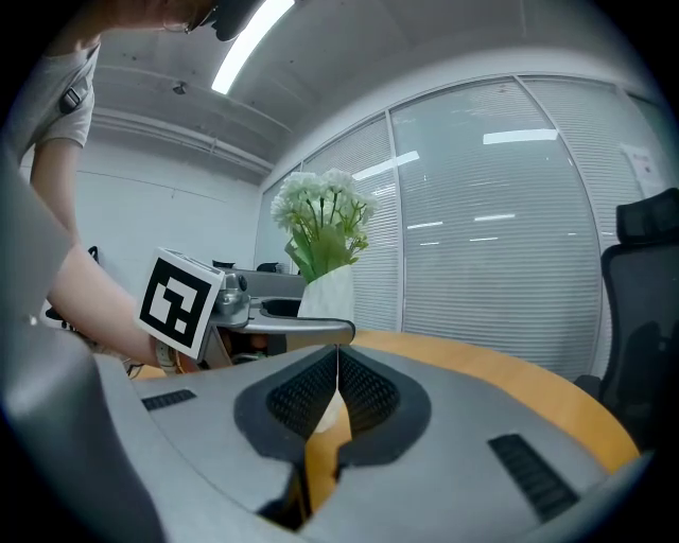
The camera is separated from point <425, 320> by 76.4 cm.
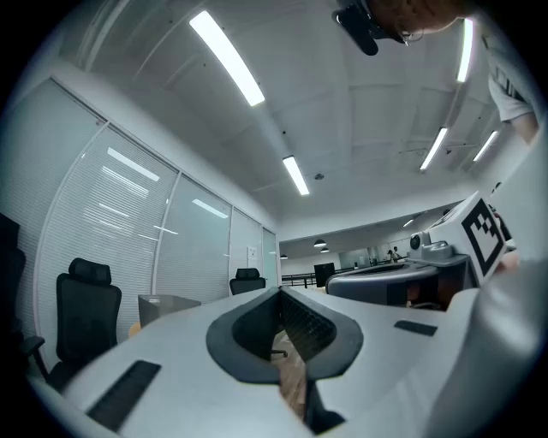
The camera is separated from point <374, 178> by 350.1 cm.
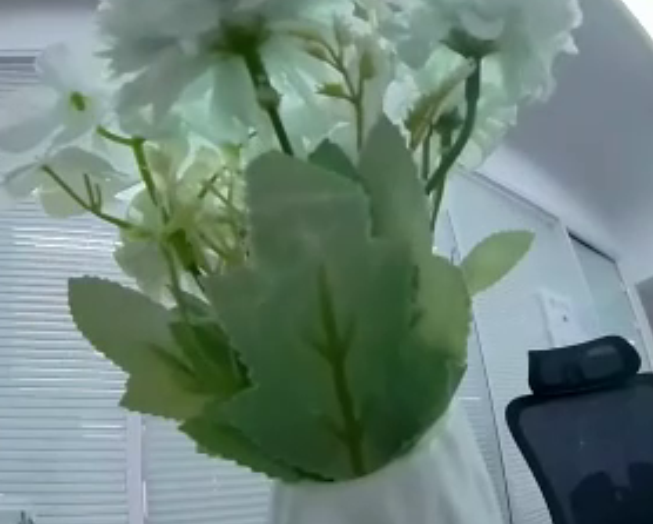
The camera is separated from point <485, 330> by 124.0 cm.
